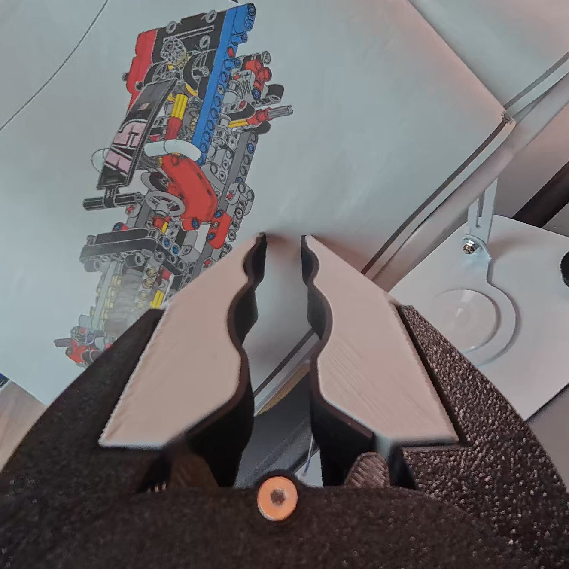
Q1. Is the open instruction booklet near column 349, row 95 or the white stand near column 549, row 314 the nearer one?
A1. the open instruction booklet

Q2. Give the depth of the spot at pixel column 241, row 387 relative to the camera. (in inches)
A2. roughly 2.9in

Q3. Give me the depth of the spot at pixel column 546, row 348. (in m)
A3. roughly 0.245m

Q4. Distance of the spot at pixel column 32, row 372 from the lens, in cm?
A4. roughly 15.7cm

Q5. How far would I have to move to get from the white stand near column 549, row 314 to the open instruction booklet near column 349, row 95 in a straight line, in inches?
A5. roughly 9.1in

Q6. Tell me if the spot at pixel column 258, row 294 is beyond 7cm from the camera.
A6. yes

